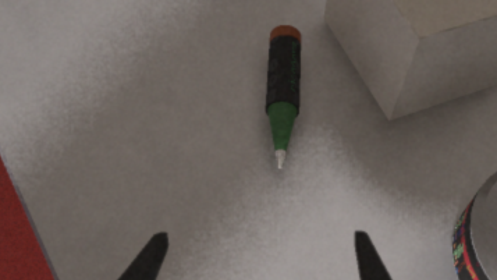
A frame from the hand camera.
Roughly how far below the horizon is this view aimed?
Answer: 56 degrees
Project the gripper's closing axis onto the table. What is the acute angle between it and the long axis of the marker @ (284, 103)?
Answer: 89 degrees
